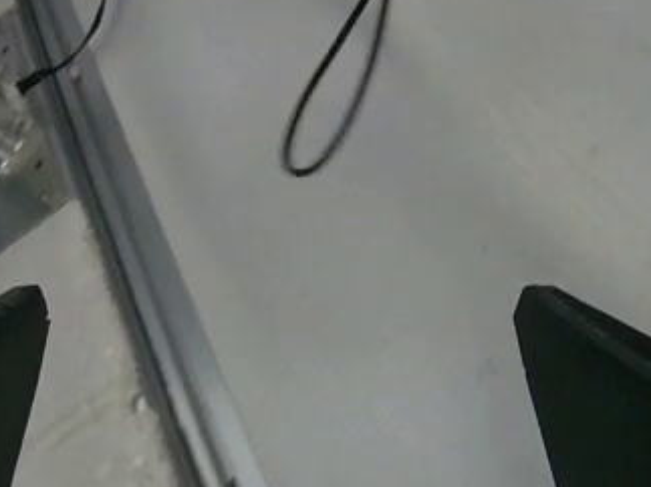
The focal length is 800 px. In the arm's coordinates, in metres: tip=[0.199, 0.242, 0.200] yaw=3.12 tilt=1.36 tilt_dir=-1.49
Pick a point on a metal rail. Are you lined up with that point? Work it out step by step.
Metal rail: pixel (140, 347)
Where the gripper would land if lowered vertically: (514, 456)
Error right in the picture ≈ -0.186 m
Error up in the picture ≈ 0.068 m
Picture right, in the arm's axes = (cos(yaw), sin(yaw)) = (cos(3.12), sin(3.12)) = (-1.000, 0.022)
Picture up, in the arm's axes = (-sin(yaw), cos(yaw)) = (-0.022, -1.000)
Move = error right · picture right + error up · picture up = -0.186 · (-1.000, 0.022) + 0.068 · (-0.022, -1.000) = (0.185, -0.072) m
New position = tip + move = (0.199, 0.242) + (0.185, -0.072) = (0.384, 0.170) m
Distance to move = √(0.185² + (-0.072)²) = 0.199 m
Lined up (within 0.02 m)? 0.199 ≥ 0.02, so no
